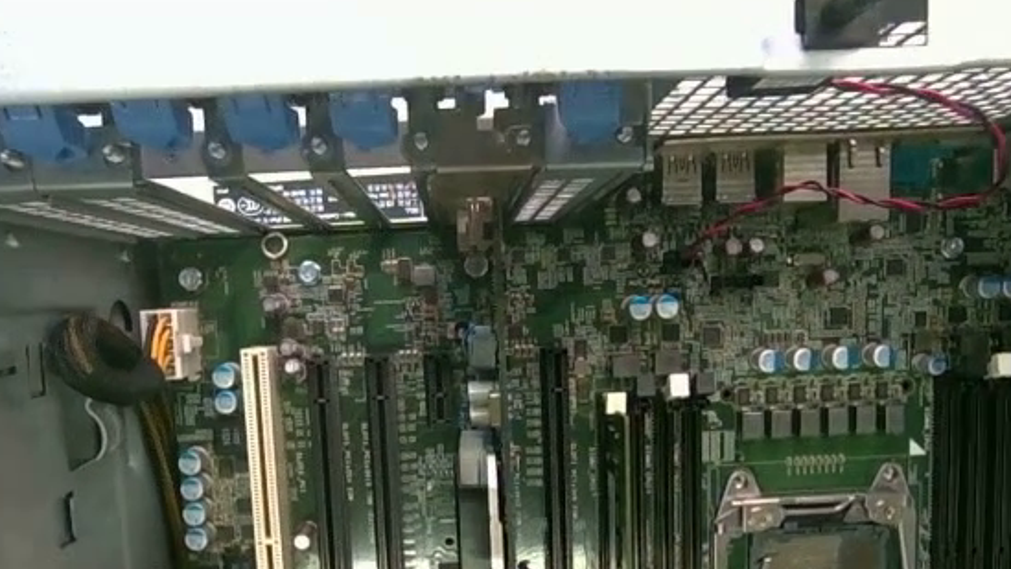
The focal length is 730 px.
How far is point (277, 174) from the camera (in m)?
0.148
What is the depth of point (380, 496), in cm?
26.0
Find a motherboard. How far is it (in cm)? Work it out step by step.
Location: (662, 420)
Endpoints: (182, 451), (944, 431)
Size in pixels = sqrt((944 - 182)**2 + (451 - 431)**2) = 762 px
Physical size ~ 27.4 cm
Depth = focal length * physical size / size in pixels = 730 * 27.4 / 762 = 26.2 cm
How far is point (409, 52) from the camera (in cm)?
10.4
